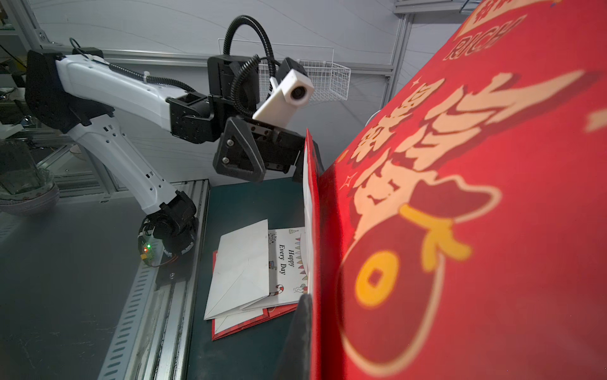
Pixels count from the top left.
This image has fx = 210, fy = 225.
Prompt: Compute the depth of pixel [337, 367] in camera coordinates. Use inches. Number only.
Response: 2.8

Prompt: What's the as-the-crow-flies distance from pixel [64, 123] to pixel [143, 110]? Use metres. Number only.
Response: 0.146

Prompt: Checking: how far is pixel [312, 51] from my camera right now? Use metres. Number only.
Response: 0.710

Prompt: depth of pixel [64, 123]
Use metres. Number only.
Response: 0.352

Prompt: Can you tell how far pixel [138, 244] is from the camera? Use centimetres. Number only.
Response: 56.6

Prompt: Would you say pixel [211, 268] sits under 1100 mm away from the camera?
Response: Yes.

